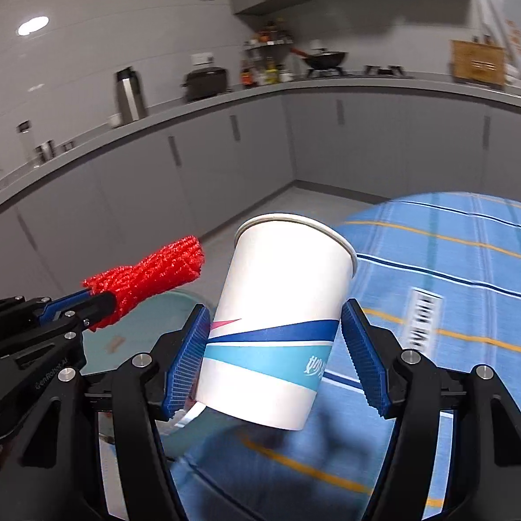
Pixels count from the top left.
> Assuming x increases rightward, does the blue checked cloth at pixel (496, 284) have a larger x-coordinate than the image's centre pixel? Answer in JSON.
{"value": "yes"}
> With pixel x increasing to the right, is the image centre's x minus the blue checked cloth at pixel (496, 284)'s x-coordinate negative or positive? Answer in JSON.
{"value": "negative"}
